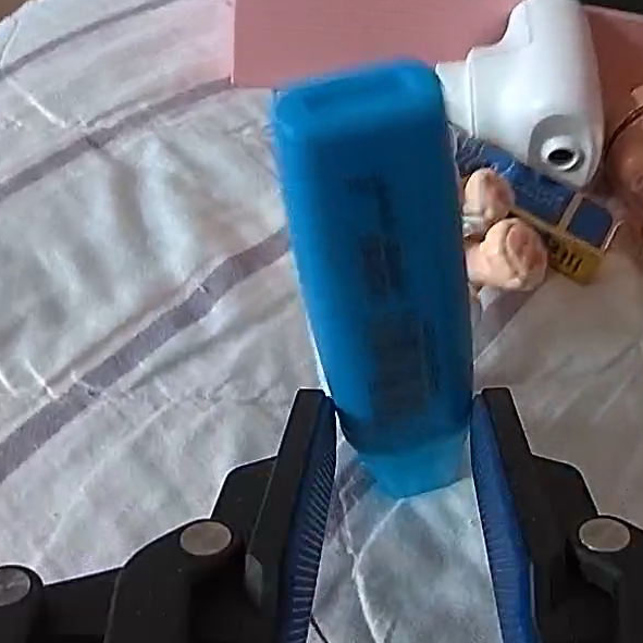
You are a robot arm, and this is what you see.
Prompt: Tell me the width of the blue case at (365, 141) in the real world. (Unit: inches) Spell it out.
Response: One inch.

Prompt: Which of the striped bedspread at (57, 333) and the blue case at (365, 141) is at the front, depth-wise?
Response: The blue case.

